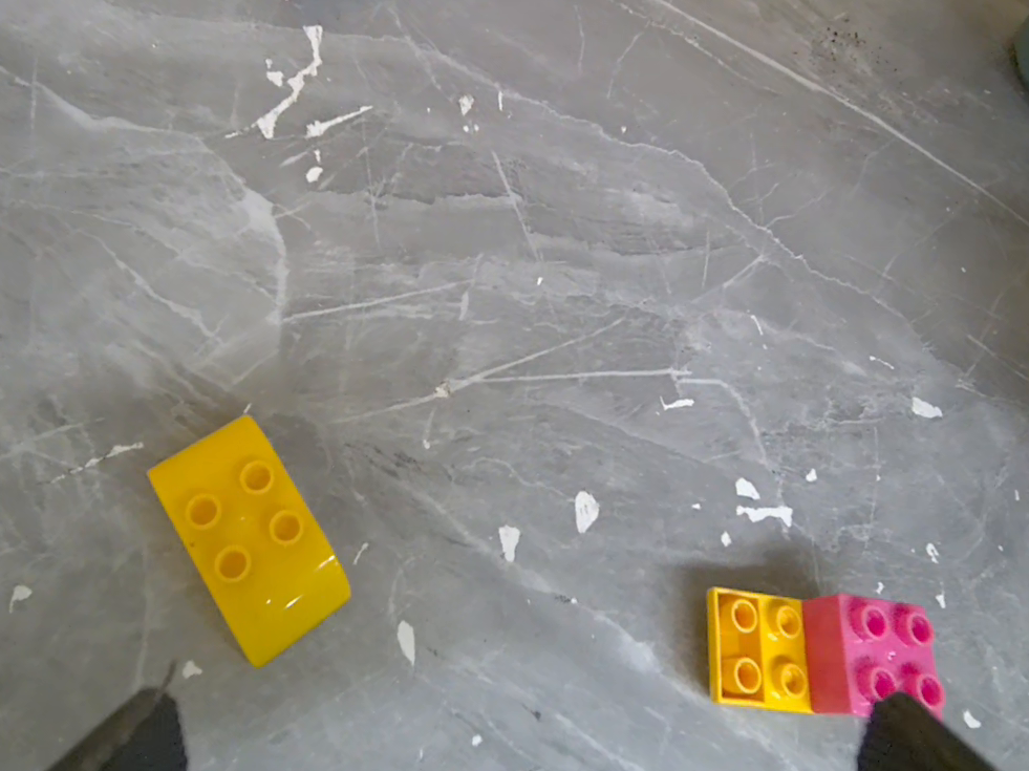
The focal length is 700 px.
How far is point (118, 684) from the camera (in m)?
0.191
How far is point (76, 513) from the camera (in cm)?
20.5
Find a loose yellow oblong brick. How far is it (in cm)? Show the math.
Location: (250, 539)
Edge pixels: (197, 443), (306, 633)
Size in pixels = sqrt((306 - 197)^2 + (633 - 443)^2) = 219 px
Physical size ≈ 6.0 cm
Depth = focal length * physical size / size in pixels = 700 * 6.0 / 219 = 19.2 cm
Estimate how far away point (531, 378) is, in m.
0.262
